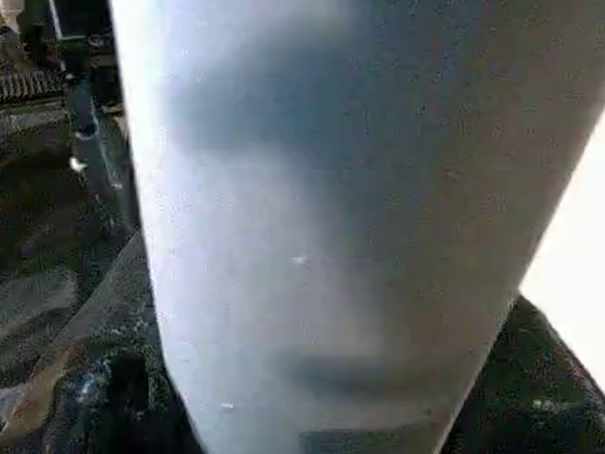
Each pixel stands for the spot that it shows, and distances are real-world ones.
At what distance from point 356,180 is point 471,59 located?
0.50 inches

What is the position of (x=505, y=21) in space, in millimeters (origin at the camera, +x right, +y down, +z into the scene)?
(14, -15, 39)

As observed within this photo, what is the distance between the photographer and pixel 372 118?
0.043 metres

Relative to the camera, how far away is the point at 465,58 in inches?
1.60

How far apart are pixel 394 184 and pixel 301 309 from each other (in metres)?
0.016

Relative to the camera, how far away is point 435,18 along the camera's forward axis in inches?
1.53

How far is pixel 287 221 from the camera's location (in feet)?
0.160

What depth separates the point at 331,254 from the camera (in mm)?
50

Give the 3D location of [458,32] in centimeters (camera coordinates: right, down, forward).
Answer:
(1.1, -1.4, 3.9)

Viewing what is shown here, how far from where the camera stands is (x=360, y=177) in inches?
1.82

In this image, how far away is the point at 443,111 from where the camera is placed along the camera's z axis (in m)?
0.043

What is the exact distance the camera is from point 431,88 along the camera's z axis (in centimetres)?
4.2

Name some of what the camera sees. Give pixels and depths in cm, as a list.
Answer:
- leg [364, 159]: 4.5 cm
